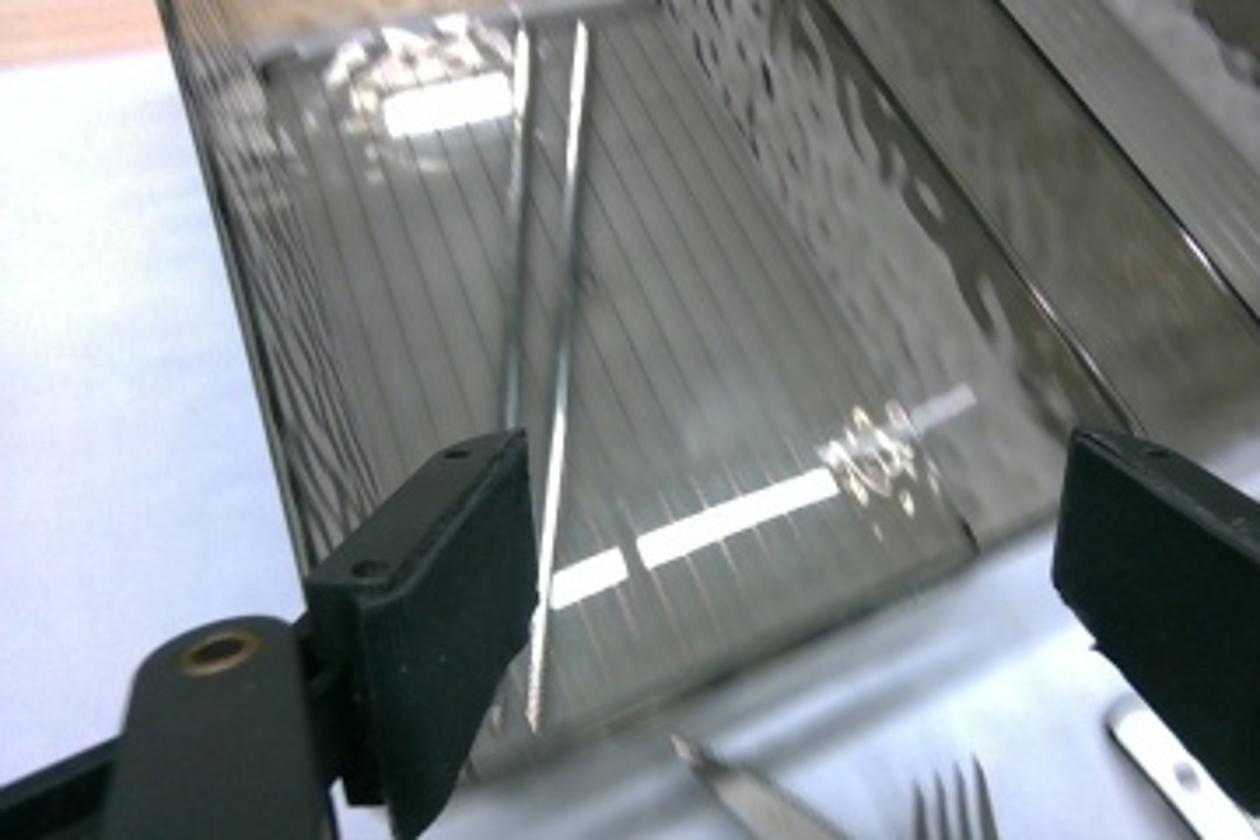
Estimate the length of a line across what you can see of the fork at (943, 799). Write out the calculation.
Real size: about 1.9 cm
Endpoints: (915, 799), (988, 799)
Size in pixels = 988 - 915 = 73 px
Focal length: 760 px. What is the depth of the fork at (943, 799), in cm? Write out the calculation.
Distance from the camera = focal length * real size / size in pixels = 760 * 1.9 / 73 = 19.8 cm
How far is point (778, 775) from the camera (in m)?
0.188
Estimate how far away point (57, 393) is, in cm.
20.5
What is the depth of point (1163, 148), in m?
0.304
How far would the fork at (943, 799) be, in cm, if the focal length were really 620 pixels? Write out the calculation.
Distance from the camera = focal length * real size / size in pixels = 620 * 1.9 / 73 = 16.1 cm
